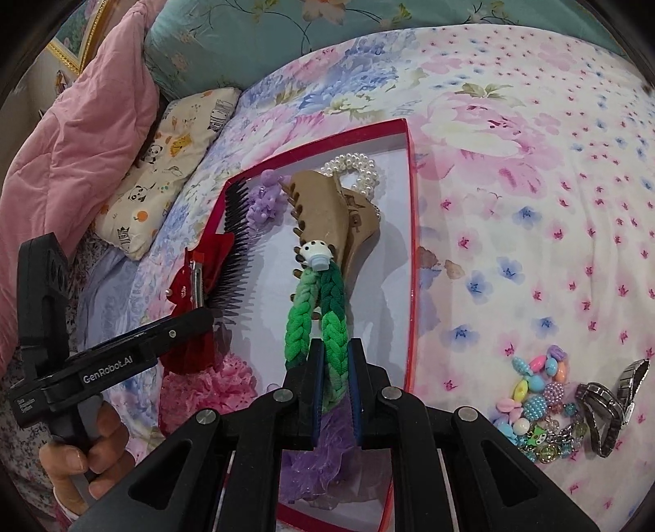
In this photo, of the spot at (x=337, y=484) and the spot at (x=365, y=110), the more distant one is the spot at (x=365, y=110).
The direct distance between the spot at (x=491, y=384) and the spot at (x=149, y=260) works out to 19.9 inches.
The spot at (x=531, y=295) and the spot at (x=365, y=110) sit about 9.7 inches from each other.
